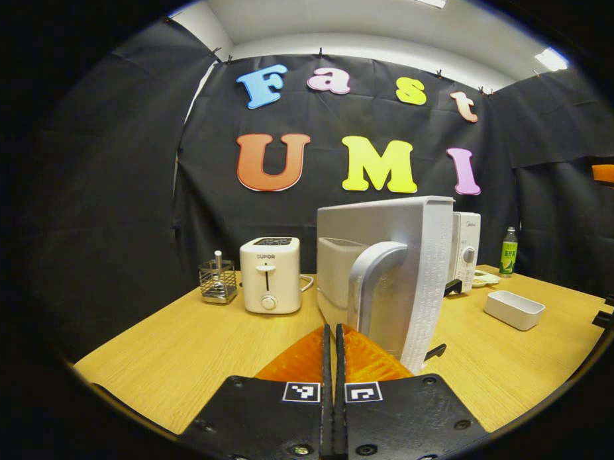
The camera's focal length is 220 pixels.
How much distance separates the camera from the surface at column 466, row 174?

78.5 cm

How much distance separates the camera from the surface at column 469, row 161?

78.1 cm

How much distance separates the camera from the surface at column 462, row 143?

78.7 cm

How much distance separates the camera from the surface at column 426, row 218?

12.2 cm

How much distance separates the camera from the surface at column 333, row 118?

82.6 cm

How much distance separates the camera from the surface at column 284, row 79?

81.0 cm

